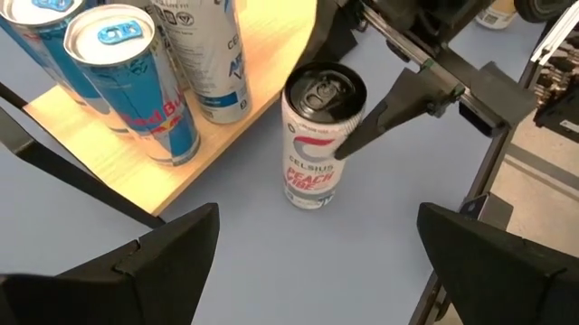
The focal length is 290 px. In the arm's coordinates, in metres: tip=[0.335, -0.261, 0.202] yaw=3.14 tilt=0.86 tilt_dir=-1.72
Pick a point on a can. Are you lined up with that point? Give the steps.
Can: pixel (318, 144)
Going straight down, the gripper lands at: (271, 279)
Offset right in the image ≈ 0.017 m
Offset up in the image ≈ 0.068 m
Image right, in the arm's axes = (cos(yaw), sin(yaw)) = (cos(3.14), sin(3.14)) = (-1.000, 0.002)
Image up, in the arm's axes = (-sin(yaw), cos(yaw)) = (-0.002, -1.000)
Move = offset right · image right + offset up · image up = 0.017 · (-1.000, 0.002) + 0.068 · (-0.002, -1.000) = (-0.017, -0.068) m
New position = tip + move = (0.335, -0.261) + (-0.017, -0.068) = (0.318, -0.329) m
Length of the move = √((-0.017)² + (-0.068)²) = 0.070 m
Lined up (within 0.02 m)? 0.070 ≥ 0.02, so no
